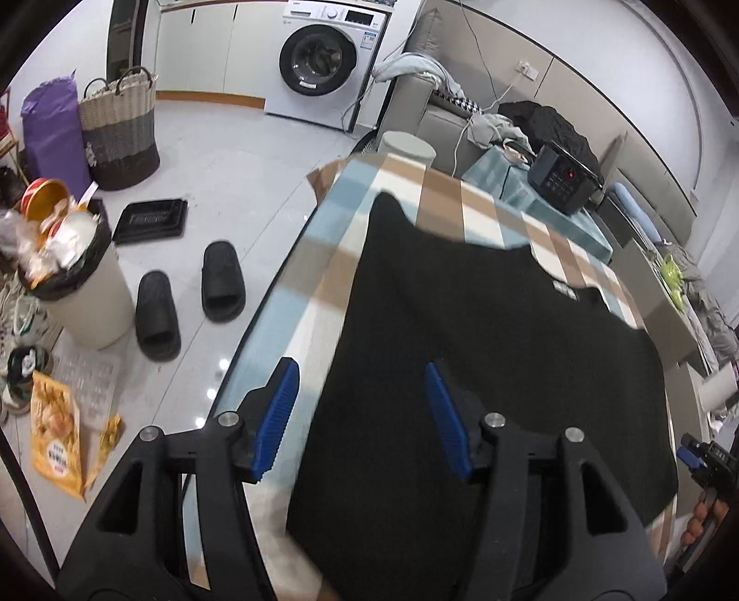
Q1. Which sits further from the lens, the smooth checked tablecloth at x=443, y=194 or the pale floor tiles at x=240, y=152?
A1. the pale floor tiles

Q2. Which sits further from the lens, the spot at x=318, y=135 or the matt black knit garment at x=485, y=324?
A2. the spot at x=318, y=135

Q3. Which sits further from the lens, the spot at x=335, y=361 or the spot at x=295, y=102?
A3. the spot at x=295, y=102

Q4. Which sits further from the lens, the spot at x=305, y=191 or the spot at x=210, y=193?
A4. the spot at x=305, y=191

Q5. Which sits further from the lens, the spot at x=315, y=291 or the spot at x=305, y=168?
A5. the spot at x=305, y=168

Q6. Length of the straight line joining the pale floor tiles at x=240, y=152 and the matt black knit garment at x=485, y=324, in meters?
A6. around 1.64 metres

